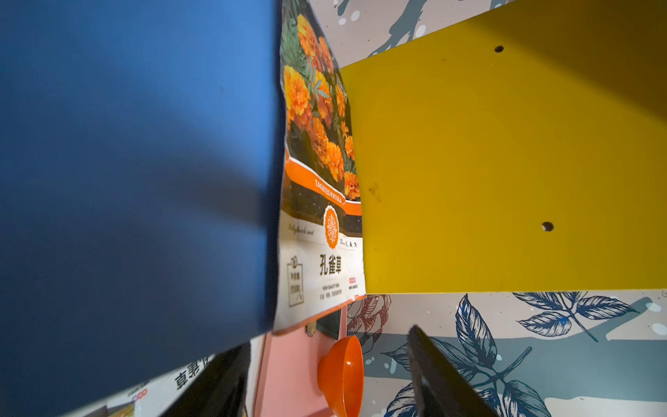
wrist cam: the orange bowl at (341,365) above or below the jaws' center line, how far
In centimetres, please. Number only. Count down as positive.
27.6
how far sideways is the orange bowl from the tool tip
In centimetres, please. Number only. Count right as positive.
1.9
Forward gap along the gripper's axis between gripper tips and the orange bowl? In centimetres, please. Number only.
15.0
